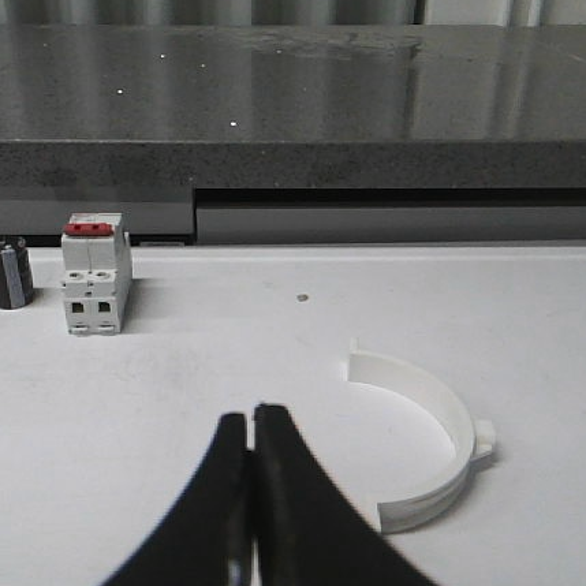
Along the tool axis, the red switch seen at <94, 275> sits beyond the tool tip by 12.5 inches.
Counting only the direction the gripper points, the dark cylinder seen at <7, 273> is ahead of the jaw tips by 13.9 inches.
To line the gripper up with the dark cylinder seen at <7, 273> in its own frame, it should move 6.9 inches to the left and 3.7 inches down.
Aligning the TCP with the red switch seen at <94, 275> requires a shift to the left.
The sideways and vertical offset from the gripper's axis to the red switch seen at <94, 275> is 4.2 inches to the left and 3.3 inches down.
